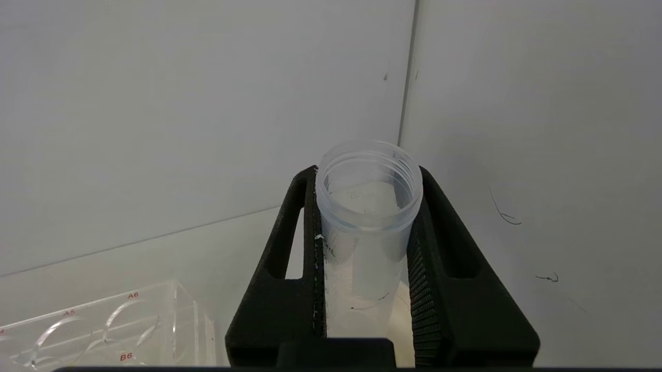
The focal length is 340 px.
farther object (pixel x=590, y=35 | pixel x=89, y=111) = pixel x=89, y=111
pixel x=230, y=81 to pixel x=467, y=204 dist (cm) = 19
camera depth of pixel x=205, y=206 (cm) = 31
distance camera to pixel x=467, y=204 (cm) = 23
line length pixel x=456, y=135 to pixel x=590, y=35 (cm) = 10
